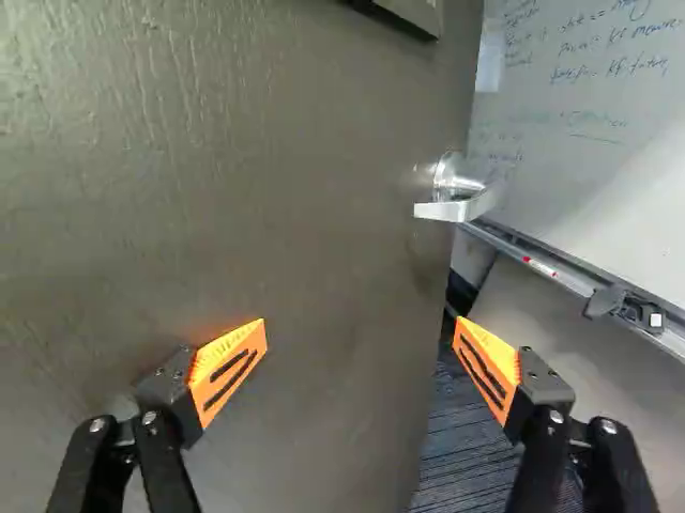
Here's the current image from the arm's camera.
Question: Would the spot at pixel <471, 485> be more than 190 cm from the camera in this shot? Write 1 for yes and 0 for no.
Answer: 0

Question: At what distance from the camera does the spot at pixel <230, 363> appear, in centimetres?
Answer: Approx. 14.7 cm.

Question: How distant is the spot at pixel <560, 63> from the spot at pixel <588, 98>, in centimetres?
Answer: Approx. 15.0 cm.

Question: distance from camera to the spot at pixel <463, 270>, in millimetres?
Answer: Approx. 1844 mm.

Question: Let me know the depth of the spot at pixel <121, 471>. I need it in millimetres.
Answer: Approx. 98 mm.

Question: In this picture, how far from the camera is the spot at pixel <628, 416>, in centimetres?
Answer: Approx. 67.9 cm.

